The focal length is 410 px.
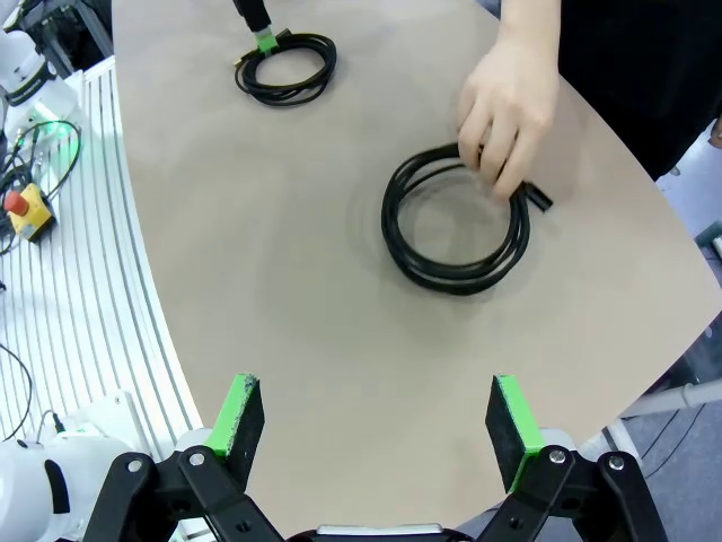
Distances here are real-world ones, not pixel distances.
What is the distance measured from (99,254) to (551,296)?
66.3 cm

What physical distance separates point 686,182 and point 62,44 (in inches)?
137.60

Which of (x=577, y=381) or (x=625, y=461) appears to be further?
(x=577, y=381)

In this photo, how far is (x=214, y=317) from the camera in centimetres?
38.8

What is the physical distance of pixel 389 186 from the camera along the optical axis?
1.307 feet

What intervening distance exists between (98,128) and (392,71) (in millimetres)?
623

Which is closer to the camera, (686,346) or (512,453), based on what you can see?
(512,453)

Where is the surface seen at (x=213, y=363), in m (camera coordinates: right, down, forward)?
(-0.143, 0.079, 0.372)

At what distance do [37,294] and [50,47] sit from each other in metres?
1.711

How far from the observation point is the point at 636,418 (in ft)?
3.595

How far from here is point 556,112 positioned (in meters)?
0.464

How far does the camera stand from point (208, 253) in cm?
41.2

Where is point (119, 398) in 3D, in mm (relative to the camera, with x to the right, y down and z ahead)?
(-341, 164, 489)

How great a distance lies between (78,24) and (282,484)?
2952 millimetres

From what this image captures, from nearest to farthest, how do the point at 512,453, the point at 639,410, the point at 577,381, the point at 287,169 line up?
1. the point at 512,453
2. the point at 577,381
3. the point at 287,169
4. the point at 639,410

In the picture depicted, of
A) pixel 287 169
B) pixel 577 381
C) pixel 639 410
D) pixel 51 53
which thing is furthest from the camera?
pixel 51 53

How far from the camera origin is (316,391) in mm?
361

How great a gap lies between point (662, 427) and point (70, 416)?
1.625 m

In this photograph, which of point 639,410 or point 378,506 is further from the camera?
point 639,410

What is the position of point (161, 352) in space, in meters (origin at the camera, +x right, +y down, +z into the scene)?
(-0.282, 0.101, 0.524)

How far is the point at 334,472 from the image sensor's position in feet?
1.101

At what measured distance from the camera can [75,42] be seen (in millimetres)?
1769

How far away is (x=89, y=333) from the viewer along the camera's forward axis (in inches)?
21.23
